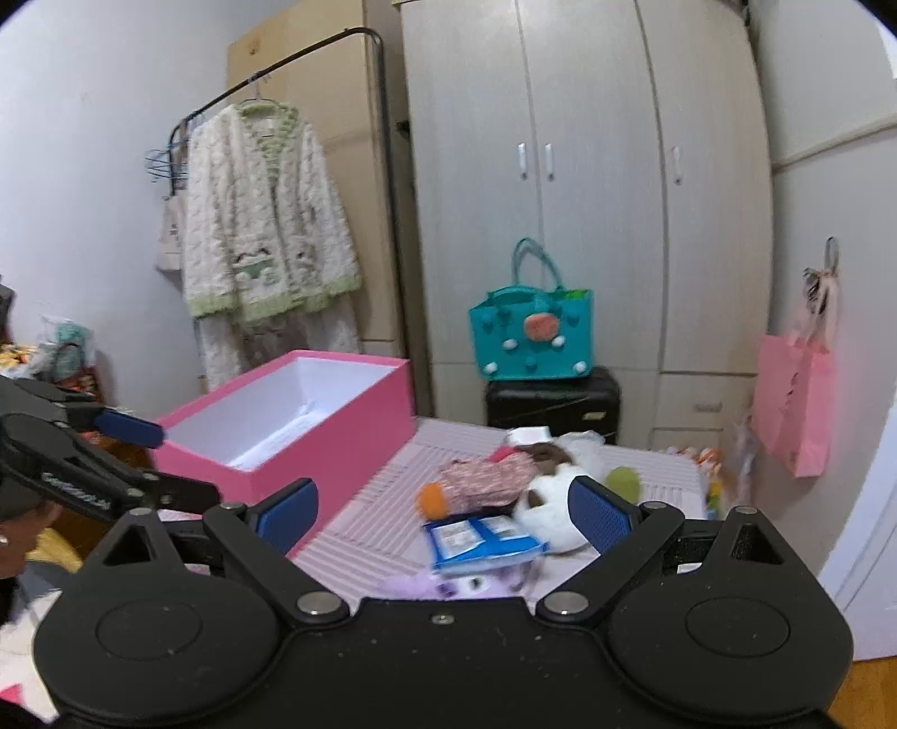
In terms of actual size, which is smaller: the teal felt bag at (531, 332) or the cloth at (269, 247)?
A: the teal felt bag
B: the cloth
A
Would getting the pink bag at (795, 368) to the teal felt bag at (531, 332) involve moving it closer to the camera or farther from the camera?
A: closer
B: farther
B
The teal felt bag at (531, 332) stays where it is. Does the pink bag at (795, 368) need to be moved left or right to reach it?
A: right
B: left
B
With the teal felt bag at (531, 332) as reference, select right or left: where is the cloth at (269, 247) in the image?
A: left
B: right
A
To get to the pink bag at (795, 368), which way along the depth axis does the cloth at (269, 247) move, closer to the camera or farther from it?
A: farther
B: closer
B
